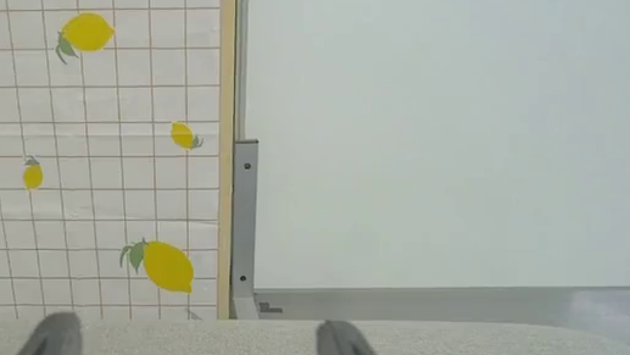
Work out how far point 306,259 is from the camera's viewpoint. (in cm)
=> 112.2cm.
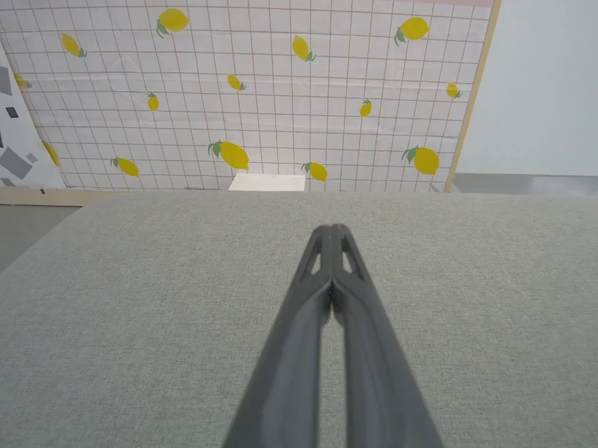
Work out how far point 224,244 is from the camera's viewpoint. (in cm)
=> 35.2cm.
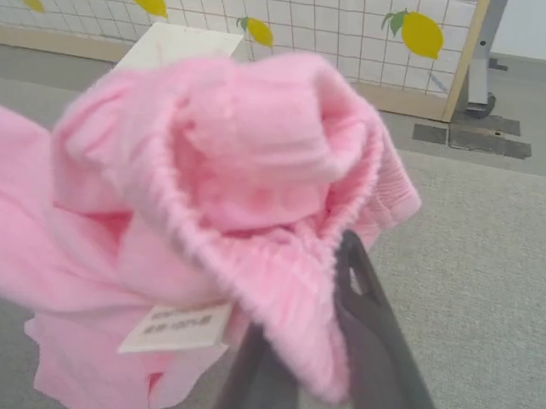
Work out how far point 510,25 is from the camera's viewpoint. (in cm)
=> 82.6cm.
